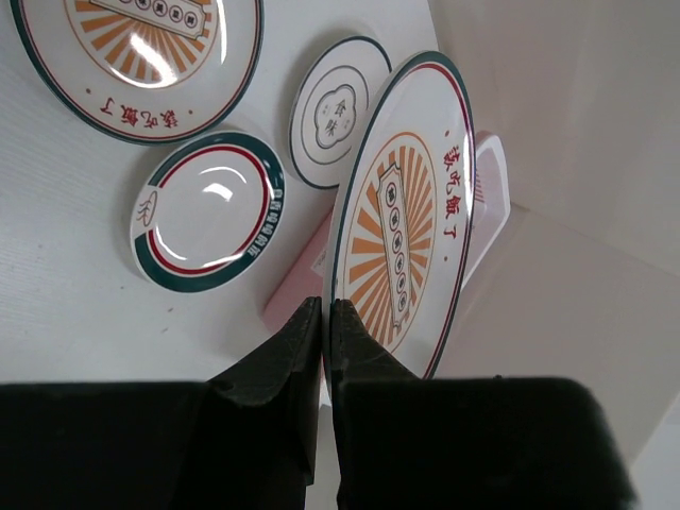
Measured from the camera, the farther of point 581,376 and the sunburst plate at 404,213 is point 581,376.
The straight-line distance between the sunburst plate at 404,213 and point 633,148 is twenty-one inches.
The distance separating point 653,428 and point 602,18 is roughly twenty-eight inches.
